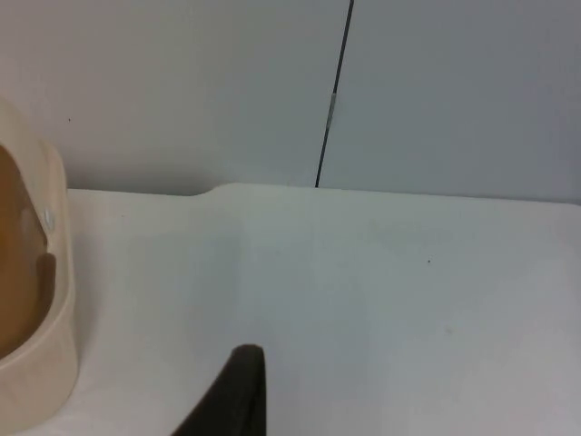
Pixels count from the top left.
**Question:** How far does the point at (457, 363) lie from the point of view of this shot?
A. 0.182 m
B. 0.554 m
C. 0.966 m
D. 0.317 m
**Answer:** B.

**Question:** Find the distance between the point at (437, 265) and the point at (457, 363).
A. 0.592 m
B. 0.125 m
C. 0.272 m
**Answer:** B.

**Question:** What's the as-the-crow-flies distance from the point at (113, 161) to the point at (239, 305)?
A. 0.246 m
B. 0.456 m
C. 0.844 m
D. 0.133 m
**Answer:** A.

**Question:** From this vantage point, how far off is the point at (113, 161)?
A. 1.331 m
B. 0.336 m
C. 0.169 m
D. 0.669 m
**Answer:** D.

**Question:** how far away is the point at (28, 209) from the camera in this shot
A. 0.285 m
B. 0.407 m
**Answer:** B.

